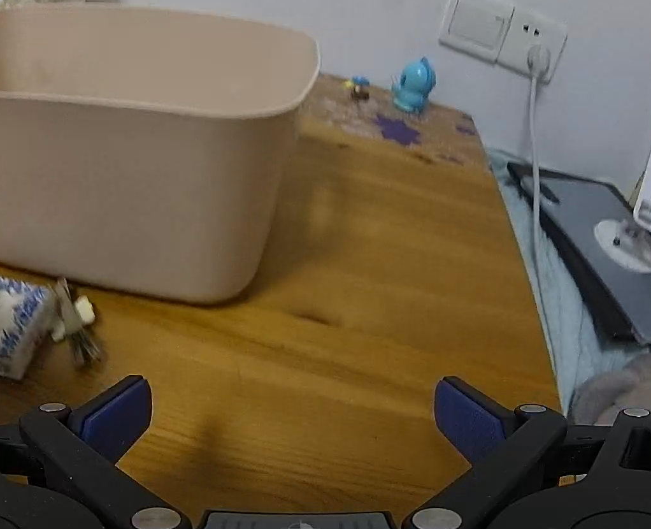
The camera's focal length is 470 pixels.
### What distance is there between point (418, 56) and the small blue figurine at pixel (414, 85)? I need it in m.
Roughly 0.09 m.

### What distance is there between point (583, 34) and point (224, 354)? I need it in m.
Roughly 0.64 m.

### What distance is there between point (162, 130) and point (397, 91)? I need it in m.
Roughly 0.47 m.

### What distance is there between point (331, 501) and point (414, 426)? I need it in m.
Roughly 0.06 m.

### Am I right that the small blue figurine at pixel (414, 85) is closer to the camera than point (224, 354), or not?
Nope

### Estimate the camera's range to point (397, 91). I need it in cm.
The camera is 59 cm from point (397, 91).

